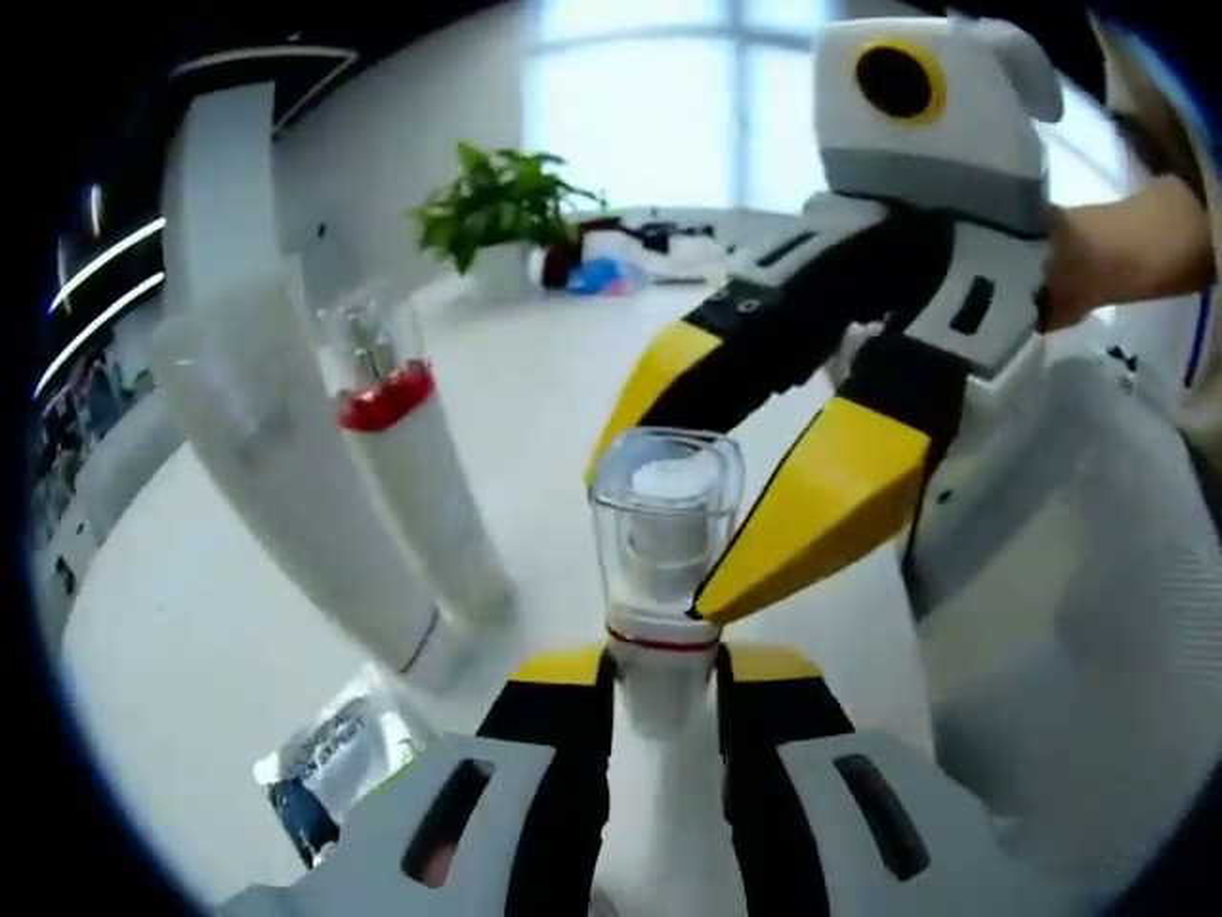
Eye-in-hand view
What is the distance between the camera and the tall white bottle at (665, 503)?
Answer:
2.8 in
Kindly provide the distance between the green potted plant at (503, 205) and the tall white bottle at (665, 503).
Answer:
30.9 in
